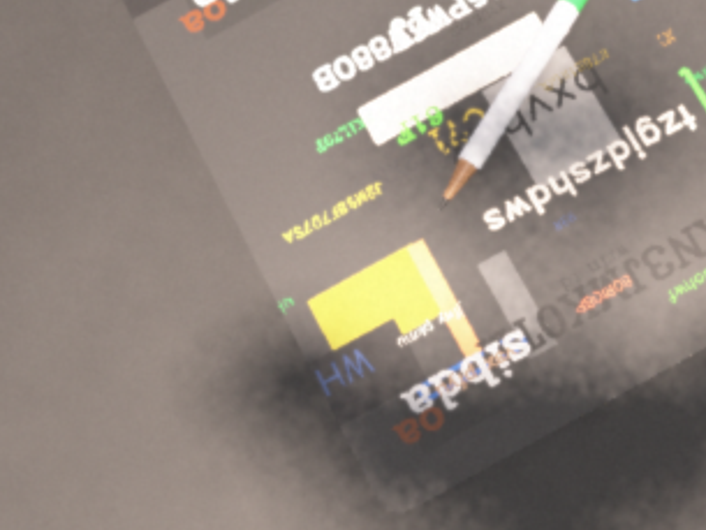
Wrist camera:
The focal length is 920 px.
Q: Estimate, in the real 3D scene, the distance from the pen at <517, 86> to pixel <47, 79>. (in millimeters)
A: 204 millimeters
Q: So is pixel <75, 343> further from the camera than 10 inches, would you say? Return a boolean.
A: true
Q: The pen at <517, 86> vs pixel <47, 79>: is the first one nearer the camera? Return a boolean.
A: true
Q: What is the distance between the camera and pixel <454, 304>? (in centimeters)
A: 36.2 centimeters
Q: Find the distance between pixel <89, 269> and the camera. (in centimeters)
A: 40.2 centimeters
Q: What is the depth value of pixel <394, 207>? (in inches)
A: 14.8 inches
